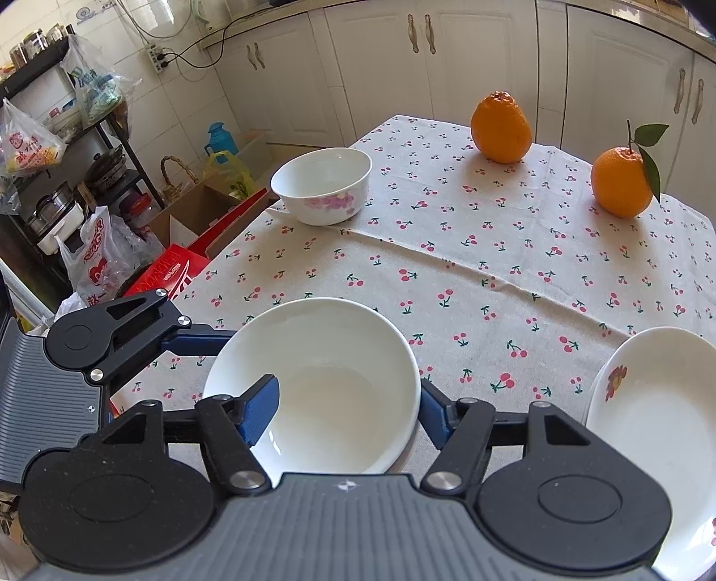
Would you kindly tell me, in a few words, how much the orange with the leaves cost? Sorry, I can't tell its price.
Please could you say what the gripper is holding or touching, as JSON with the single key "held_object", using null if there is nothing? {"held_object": "white bowl"}
What is the distance between the small bowl at pixel 321,184 and the spot at pixel 167,54, measured point to point? Answer in cm. Just the number. 156
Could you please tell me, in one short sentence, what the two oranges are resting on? The two oranges are on a white cloth with a small red cherry pattern.
